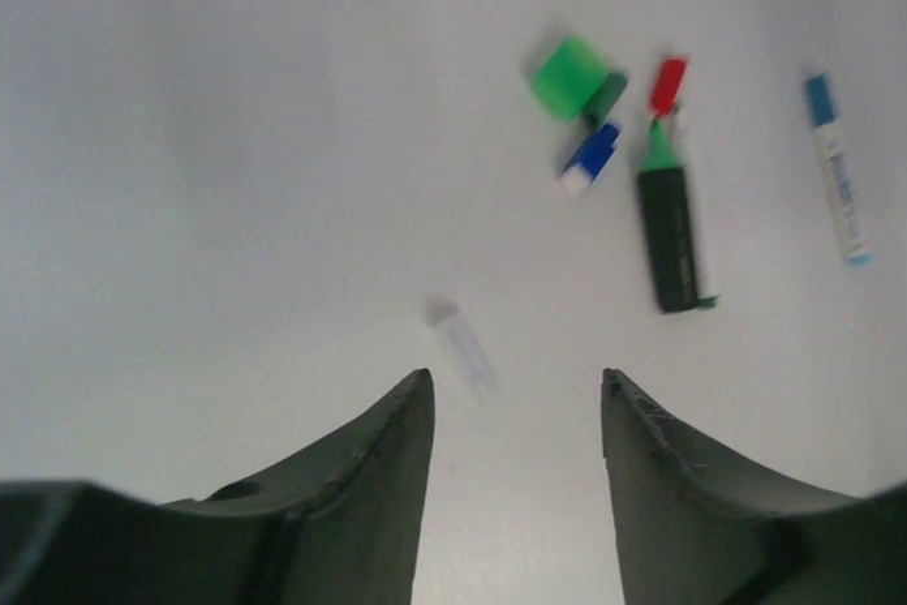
Suppose the planner flips the frame vertically. Which side, right or left, holds the blue cap seen at (817, 90)? Answer: right
Which direction, right or left, would you tug the blue cap seen at (817, 90) to get it nearer the middle of the image? Answer: left
